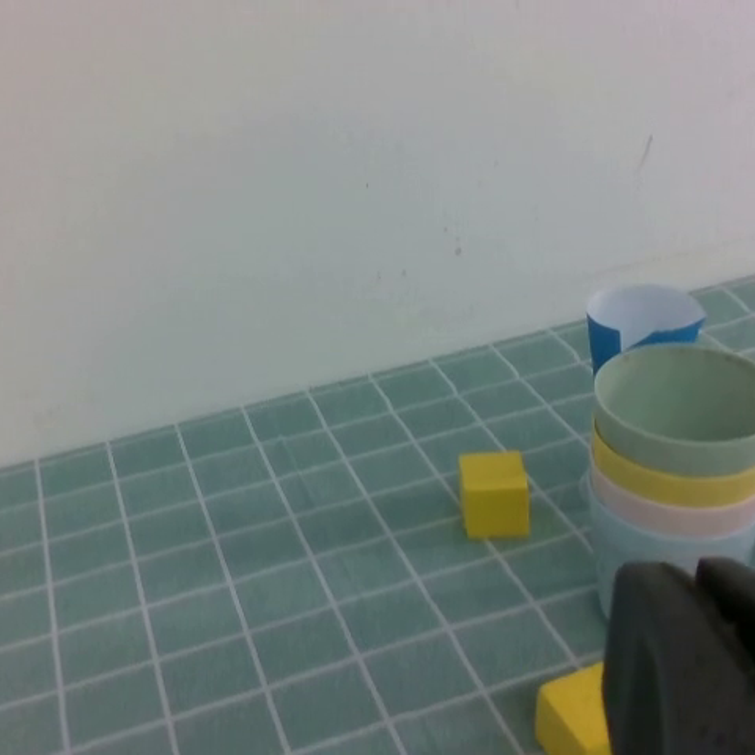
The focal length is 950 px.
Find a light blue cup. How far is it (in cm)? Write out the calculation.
Pixel: (629, 315)
Edges: (588, 335), (696, 301)
Apparent size = √((696 − 588)² + (335 − 301)²) = 113 px
Physical size ≈ 5.9 cm
Depth = focal length × physical size / apparent size = 950 × 5.9 / 113 = 49.6 cm
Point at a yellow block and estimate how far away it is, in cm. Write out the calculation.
Pixel: (494, 478)
Edges: (492, 453), (496, 537)
Apparent size = √((496 − 492)² + (537 − 453)²) = 84 px
Physical size ≈ 4.9 cm
Depth = focal length × physical size / apparent size = 950 × 4.9 / 84 = 55.4 cm
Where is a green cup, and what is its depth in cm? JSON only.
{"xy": [689, 409], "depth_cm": 45.4}
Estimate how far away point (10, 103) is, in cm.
55.5
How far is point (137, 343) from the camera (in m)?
0.66
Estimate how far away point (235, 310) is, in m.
0.67
